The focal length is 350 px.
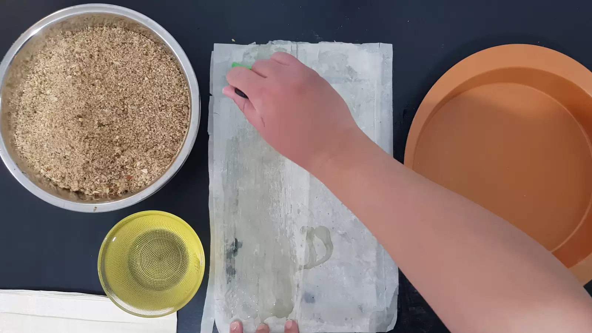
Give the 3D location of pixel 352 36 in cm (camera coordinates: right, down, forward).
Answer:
(10, -23, 61)

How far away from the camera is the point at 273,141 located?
48cm

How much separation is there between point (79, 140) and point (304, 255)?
393 millimetres

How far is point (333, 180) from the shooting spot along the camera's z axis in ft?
1.42

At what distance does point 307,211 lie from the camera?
59 cm

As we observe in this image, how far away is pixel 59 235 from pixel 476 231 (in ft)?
2.03

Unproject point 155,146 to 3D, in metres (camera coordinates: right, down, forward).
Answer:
(-0.21, -0.03, 0.53)

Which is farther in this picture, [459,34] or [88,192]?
[459,34]

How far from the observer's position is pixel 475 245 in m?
0.34

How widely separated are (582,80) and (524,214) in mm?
225

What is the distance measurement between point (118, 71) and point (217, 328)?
441 mm

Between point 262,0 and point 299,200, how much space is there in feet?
1.17

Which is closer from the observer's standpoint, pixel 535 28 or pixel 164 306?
pixel 164 306

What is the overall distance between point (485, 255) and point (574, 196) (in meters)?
0.38

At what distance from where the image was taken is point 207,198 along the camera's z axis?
586 millimetres

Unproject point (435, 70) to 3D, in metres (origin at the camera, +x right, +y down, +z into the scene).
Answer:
(0.24, -0.17, 0.61)

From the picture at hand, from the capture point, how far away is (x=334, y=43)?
1.99ft

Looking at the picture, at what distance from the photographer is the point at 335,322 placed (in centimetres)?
58

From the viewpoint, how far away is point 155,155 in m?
0.53

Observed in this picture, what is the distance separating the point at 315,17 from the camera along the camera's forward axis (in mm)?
609
